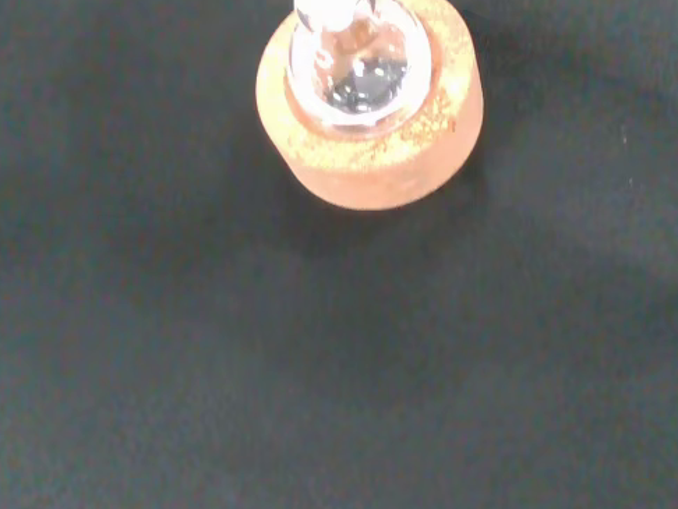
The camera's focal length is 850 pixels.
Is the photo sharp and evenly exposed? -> No, it is rather soft and grainy, and the brightest spots near the top are washed out.
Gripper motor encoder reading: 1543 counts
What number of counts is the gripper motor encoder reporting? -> The gripper motor encoder is reporting 1543 counts.
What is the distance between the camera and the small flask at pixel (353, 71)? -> 284 mm
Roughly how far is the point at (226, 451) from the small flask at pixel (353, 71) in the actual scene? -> 136 mm
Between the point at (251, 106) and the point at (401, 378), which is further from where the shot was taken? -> the point at (251, 106)
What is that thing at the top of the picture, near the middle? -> It looks like a clear glass vessel resting in a round, tan, cork-like ring.
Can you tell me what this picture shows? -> A clear, shiny glass-like vessel sits in a round, tan, cork-like holder on a plain dark surface, partly cut off by the top edge of the photo.
